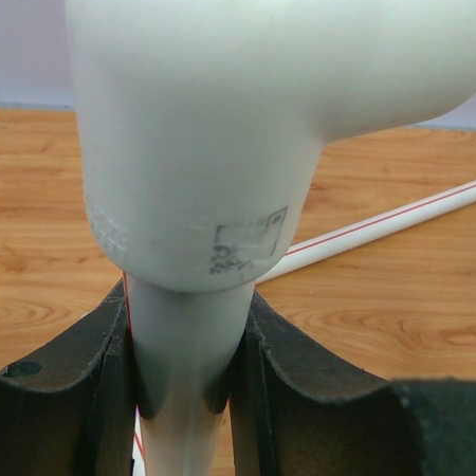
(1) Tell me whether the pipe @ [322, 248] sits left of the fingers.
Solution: no
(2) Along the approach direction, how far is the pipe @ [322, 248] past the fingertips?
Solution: 20.8 centimeters
